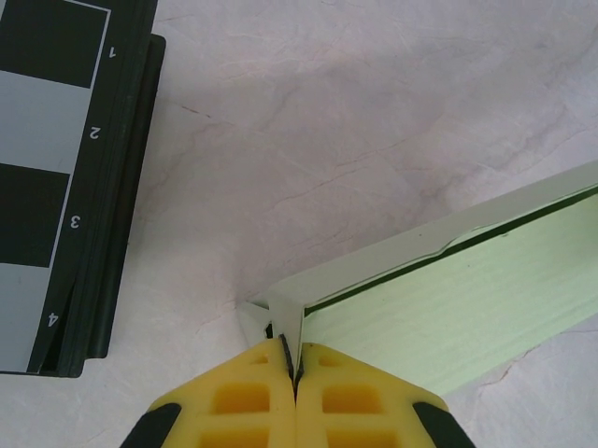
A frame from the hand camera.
How far off is the point at <162, 105> from whoever took this picture?
[A] 364 mm
[B] 119 mm
[C] 208 mm
[D] 68 mm
C
How much distance separates the camera from the point at <165, 55>?
[A] 367 mm
[B] 124 mm
[C] 72 mm
[D] 213 mm
D
Check whether the distance from the camera to the point at <438, 110> exceeds 100 mm.
[A] Yes
[B] No
A
Find the distance between the point at <108, 421> and the camera.
[A] 739 mm
[B] 87 mm
[C] 362 mm
[D] 177 mm
D
